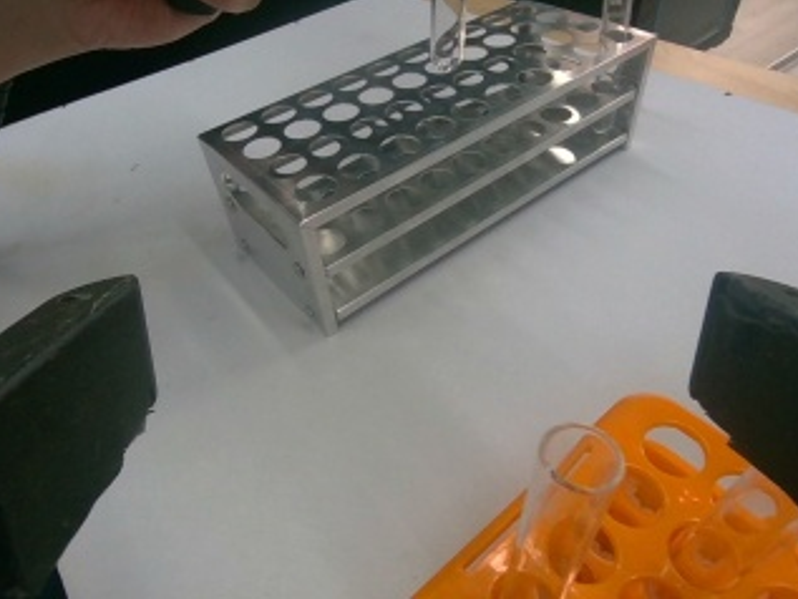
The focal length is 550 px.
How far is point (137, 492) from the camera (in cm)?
22.5
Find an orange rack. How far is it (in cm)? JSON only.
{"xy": [670, 492], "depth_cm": 15.6}
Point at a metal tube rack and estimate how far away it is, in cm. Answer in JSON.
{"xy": [388, 162], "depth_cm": 24.5}
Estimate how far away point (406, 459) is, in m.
0.22
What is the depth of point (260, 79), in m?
0.49
